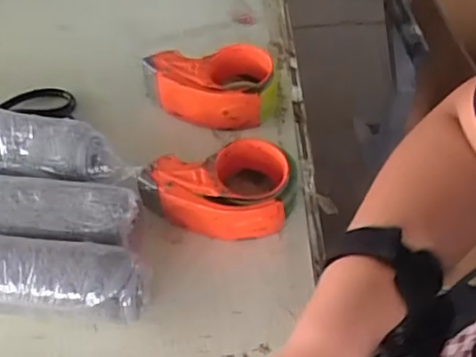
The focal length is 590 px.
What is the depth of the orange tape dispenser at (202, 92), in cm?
72.1
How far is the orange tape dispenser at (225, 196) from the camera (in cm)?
62.1
